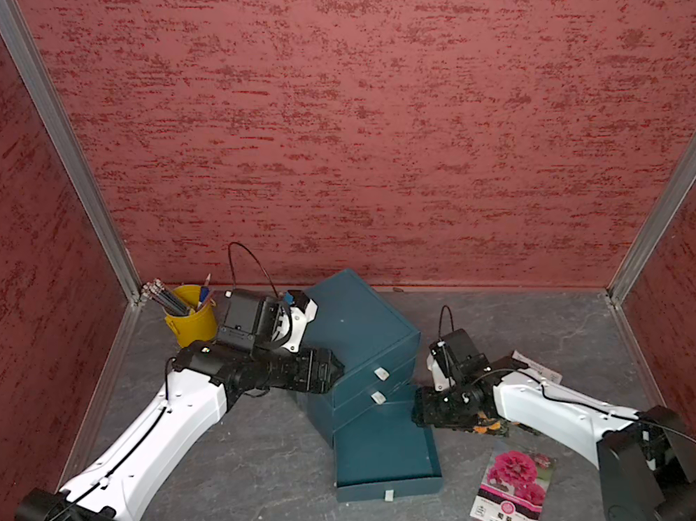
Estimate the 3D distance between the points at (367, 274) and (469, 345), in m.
0.521
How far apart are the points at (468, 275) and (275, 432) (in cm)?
61.1
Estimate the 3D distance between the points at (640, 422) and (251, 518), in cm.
63.6
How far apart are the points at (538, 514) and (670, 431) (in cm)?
43.4
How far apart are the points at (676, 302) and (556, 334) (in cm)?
24.2
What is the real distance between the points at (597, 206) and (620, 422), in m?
0.718
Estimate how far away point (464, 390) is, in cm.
71.6
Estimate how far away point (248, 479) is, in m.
0.929
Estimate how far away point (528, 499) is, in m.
0.902
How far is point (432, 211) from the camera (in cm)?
109.4
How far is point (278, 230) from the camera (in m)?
1.138
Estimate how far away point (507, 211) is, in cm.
109.4
